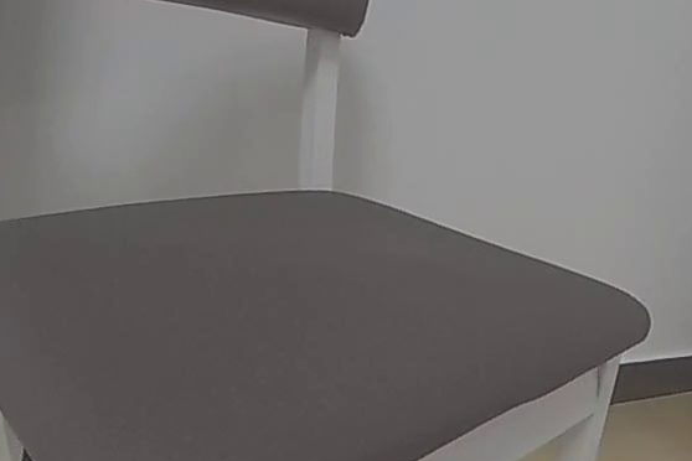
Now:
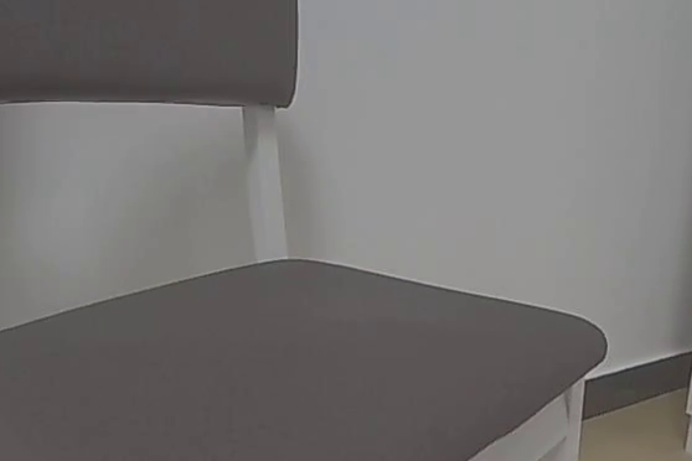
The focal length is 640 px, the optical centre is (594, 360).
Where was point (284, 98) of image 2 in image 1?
[352, 25]
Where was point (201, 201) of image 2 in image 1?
[253, 122]
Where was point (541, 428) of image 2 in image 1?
[567, 401]
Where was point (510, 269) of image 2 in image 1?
[555, 239]
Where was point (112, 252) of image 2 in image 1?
[155, 160]
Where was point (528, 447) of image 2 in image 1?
[551, 420]
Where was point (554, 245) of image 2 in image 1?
[604, 223]
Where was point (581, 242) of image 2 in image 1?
[630, 223]
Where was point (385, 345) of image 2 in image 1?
[419, 288]
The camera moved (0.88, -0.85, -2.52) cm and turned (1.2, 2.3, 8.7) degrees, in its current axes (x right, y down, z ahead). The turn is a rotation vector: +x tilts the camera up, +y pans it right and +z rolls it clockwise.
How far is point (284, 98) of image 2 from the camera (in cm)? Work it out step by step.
In image 1: (352, 25)
Lens distortion: too large to triangulate
Depth by eye ≈ 57.8 cm
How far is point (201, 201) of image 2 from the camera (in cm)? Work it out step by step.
In image 1: (253, 122)
Lens distortion: too large to triangulate
Depth by eye ≈ 70.0 cm
